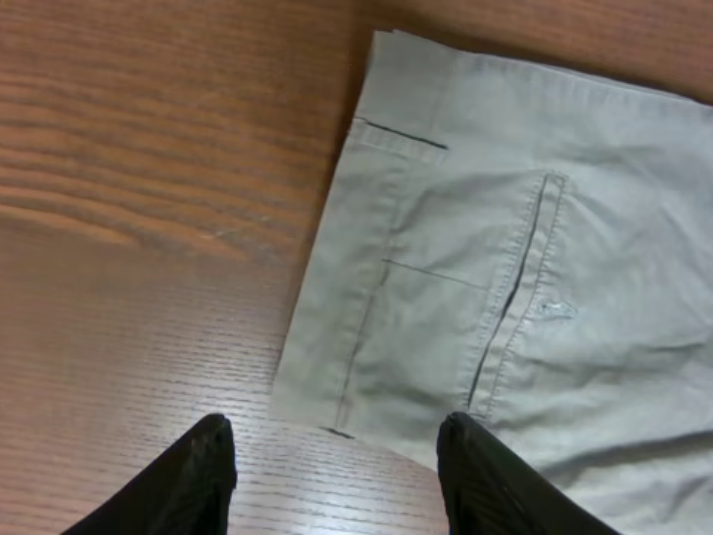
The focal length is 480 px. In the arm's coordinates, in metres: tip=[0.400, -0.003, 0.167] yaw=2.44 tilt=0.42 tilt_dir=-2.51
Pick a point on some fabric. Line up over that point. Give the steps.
Fabric: at (557, 287)
Where the gripper would land: (302, 314)
Offset right in the picture ≈ 0.149 m
Offset up in the picture ≈ 0.016 m
Picture right, in the arm's axes = (cos(yaw), sin(yaw)) = (cos(2.44), sin(2.44)) = (-0.764, 0.645)
Picture up, in the arm's axes = (-sin(yaw), cos(yaw)) = (-0.645, -0.764)
Move = offset right × picture right + offset up × picture up = 0.149 × (-0.764, 0.645) + 0.016 × (-0.645, -0.764) = (-0.124, 0.084) m
Goal = tip + move = (0.400, -0.003) + (-0.124, 0.084) = (0.276, 0.081) m
Length of the move = √((-0.124)² + 0.084²) = 0.150 m
Lined up to begin with (within 0.02 m)? 0.150 ≥ 0.02, so no
